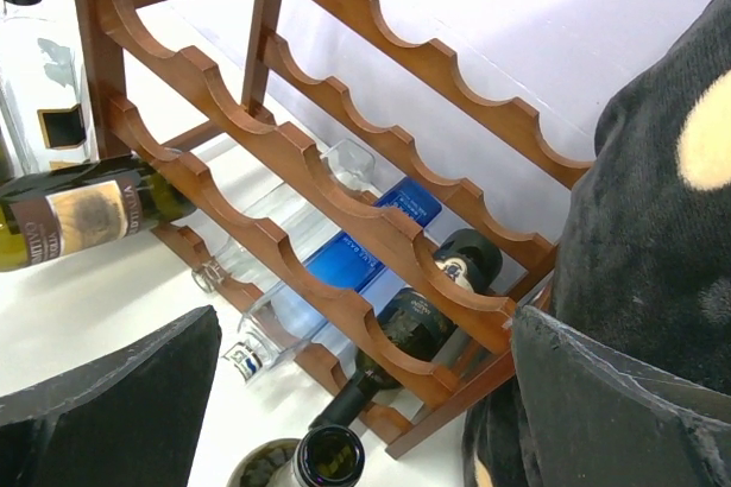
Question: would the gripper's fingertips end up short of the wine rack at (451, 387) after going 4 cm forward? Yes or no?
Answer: yes

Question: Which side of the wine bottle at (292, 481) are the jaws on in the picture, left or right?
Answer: right

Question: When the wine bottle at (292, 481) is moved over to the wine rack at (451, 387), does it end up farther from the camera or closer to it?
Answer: farther

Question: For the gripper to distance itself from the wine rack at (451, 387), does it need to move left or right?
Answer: left

